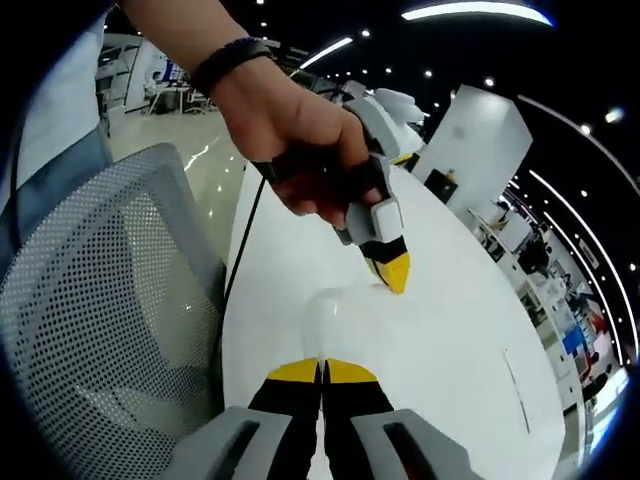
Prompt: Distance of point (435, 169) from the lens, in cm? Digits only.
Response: 218

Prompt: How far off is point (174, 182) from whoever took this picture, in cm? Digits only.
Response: 16

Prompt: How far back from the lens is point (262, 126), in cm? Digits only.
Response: 13

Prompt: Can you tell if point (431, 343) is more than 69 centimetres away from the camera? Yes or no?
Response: no

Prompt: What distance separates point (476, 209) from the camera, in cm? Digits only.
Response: 198

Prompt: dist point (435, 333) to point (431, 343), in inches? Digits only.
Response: 1

